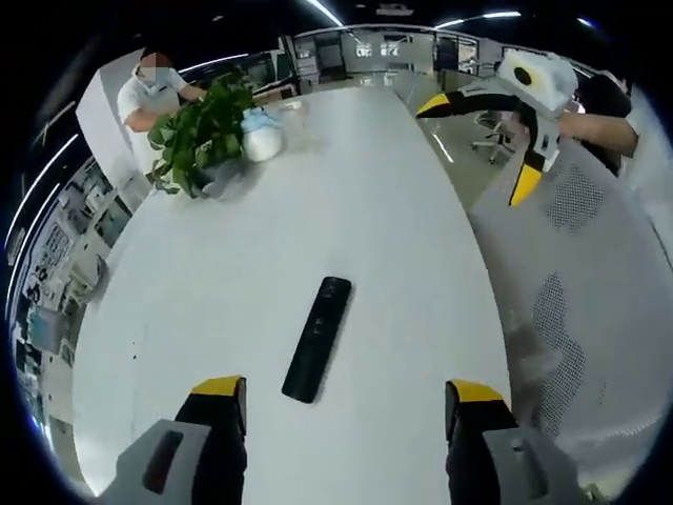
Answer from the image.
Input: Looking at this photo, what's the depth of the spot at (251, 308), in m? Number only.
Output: 0.28
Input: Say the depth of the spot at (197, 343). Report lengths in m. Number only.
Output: 0.26
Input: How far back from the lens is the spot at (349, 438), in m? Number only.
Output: 0.18
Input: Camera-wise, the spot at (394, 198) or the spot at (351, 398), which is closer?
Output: spot at (351, 398)
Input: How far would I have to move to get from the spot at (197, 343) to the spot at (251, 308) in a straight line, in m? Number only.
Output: 0.11
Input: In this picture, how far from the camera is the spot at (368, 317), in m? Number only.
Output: 0.26
